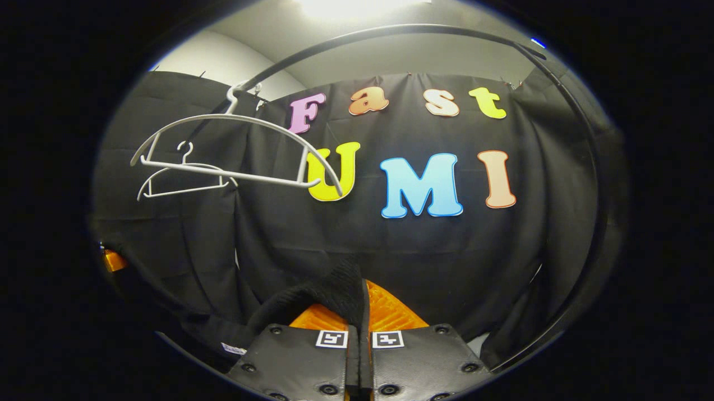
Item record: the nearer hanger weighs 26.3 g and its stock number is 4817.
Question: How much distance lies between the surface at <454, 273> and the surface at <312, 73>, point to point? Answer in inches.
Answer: 118.6in

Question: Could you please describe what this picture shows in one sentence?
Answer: A fisheye view from a gripper shows pale hangers in front of a black curtain decorated with colourful letters reading "Fast UMI".

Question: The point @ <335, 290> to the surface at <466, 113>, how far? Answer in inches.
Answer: 38.4in

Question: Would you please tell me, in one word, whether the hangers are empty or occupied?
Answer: Empty

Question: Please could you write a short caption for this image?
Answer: A gripper's wide-angle view of a hanging rail and bright letters on a dark backdrop.

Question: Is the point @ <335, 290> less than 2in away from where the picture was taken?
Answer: No

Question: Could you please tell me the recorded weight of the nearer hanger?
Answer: The nearer hanger's recorded weight is 26.3 g.

